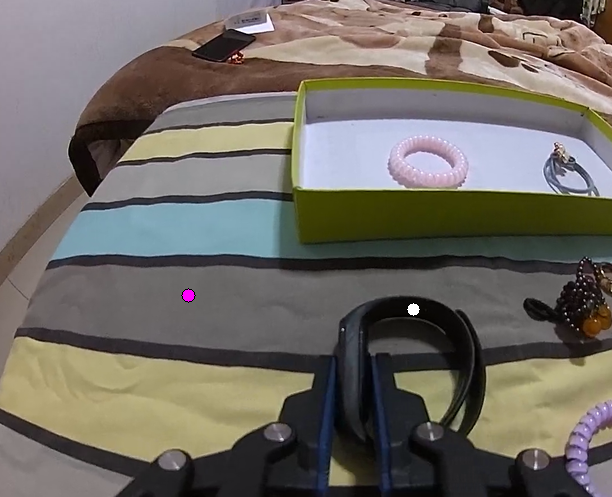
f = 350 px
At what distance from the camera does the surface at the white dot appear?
5.1 inches.
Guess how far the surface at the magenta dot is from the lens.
6.1 inches.
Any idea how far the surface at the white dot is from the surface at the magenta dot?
3.9 inches.
